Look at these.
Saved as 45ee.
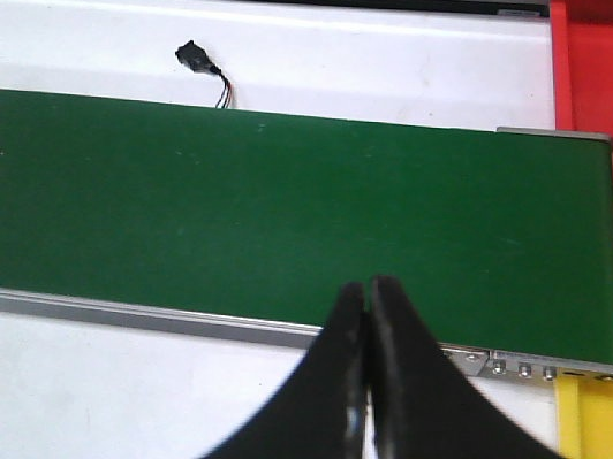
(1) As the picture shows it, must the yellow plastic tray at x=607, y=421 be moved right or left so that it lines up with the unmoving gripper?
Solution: Left
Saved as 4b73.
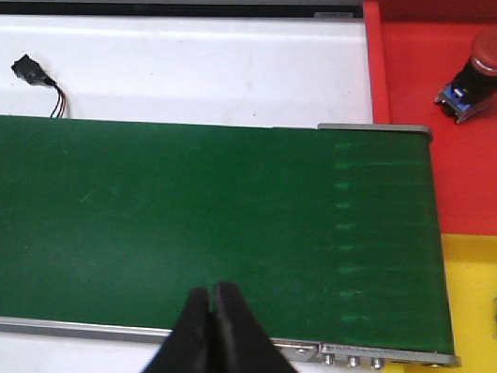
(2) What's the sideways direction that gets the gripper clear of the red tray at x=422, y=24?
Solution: Left
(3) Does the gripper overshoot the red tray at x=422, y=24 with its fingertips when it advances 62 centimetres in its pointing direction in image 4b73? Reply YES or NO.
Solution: YES
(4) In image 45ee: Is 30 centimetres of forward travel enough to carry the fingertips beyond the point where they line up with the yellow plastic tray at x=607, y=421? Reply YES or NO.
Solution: YES
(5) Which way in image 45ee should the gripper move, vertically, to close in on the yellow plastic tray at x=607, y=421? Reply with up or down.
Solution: Down
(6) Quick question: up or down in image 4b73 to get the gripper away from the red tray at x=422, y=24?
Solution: Down
